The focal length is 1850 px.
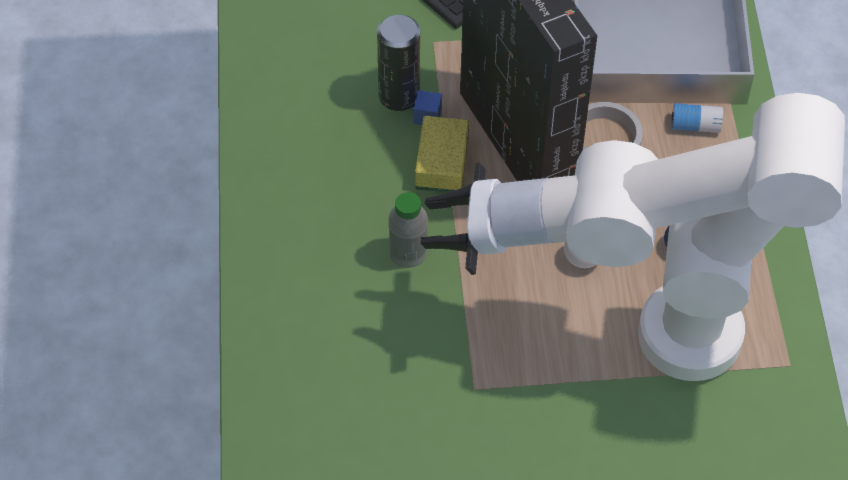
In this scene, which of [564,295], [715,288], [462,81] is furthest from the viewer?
[462,81]

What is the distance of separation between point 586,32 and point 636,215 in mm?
234

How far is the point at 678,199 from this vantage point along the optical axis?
1.896 m

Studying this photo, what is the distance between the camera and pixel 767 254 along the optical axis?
2.236m

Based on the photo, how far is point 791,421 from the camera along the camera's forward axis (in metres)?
2.108

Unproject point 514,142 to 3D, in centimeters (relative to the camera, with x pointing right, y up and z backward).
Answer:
(11.0, 11.9, -224.5)

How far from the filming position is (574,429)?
82.73 inches

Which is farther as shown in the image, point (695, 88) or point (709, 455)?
point (695, 88)

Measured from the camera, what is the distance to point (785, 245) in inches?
88.32

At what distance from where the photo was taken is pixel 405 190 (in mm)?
2286

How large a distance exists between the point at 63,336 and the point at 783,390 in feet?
4.451

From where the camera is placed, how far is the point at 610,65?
2394 millimetres

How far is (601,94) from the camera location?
2.350m

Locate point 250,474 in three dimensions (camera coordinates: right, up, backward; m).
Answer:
(-0.194, -0.263, -2.067)

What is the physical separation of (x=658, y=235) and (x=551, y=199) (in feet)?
1.063

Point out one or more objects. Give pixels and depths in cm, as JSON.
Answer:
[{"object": "block", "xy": [426, 106], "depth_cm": 231.9}, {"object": "box", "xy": [529, 81], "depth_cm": 211.5}]

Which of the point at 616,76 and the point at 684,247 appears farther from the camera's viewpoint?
the point at 616,76

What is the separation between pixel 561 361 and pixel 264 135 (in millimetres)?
489
